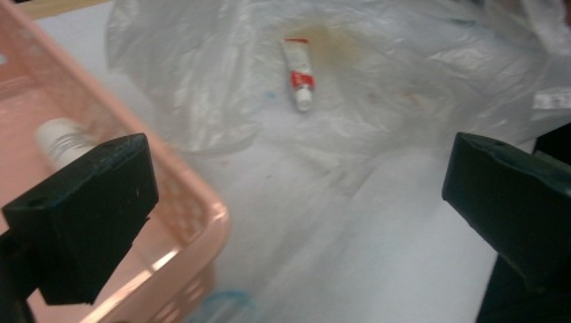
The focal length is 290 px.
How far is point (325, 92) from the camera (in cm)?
29.8
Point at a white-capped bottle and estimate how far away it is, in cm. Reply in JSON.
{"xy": [58, 137], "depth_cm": 18.7}
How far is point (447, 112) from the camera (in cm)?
29.8
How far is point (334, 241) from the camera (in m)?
0.197
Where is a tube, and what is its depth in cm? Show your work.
Location: (299, 66)
Edges: (289, 75), (311, 72)
Size in the image = √((311 − 289)² + (75 − 72)²) = 22 px
Actual size ≈ 2.2 cm
Distance = focal length × actual size ÷ size in the image = 290 × 2.2 ÷ 22 = 29.0 cm
